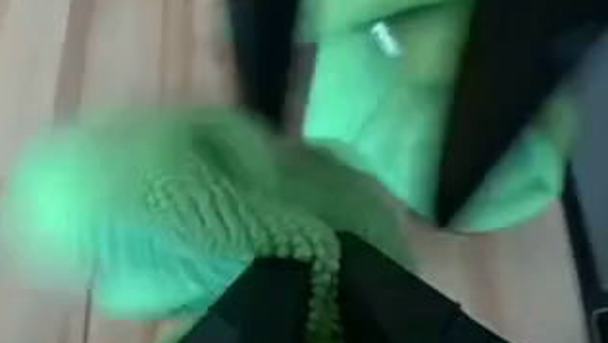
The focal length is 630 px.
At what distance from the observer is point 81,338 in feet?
1.270

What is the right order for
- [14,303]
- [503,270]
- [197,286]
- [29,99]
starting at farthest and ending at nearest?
1. [503,270]
2. [29,99]
3. [14,303]
4. [197,286]

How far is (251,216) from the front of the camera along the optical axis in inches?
3.93

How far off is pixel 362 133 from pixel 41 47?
0.251m

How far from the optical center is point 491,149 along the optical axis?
0.380ft

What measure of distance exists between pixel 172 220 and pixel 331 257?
27mm

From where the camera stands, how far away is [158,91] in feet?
1.535

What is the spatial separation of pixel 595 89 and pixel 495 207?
1.511 m

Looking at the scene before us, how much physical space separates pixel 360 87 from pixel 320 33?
0.141 ft

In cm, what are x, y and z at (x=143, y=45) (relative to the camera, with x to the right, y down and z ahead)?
(-12.7, -9.9, 48.1)

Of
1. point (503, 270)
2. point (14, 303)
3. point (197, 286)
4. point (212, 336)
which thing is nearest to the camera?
point (212, 336)

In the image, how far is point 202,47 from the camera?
0.495 meters

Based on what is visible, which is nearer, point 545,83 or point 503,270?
point 545,83

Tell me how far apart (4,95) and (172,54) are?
0.128 metres

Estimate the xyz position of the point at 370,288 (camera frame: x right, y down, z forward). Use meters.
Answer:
(0.009, 0.015, 0.083)

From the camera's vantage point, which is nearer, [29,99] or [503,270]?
[29,99]

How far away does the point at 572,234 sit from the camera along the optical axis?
517 millimetres

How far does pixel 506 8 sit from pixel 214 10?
421mm

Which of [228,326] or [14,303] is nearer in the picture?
[228,326]

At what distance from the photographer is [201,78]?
48.3cm

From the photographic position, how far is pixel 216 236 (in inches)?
3.98

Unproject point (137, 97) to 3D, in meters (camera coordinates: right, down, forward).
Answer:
(-0.126, -0.056, 0.461)

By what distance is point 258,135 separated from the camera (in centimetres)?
10.9
